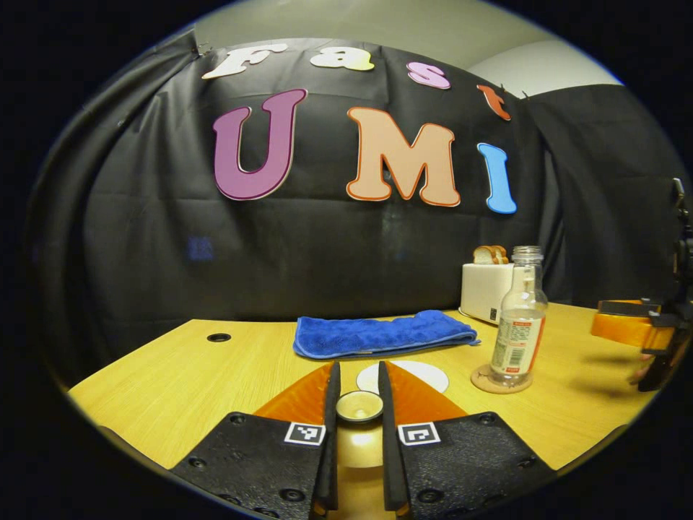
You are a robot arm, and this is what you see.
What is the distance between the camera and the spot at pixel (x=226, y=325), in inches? Around 19.9 inches.
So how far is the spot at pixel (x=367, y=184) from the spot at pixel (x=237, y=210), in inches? Straight line: 12.5 inches.
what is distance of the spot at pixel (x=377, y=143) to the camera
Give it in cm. Around 51.3 centimeters.
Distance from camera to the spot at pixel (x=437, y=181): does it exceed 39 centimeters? Yes.
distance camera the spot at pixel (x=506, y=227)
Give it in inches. The depth is 24.3 inches.
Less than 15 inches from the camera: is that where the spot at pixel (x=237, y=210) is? No.
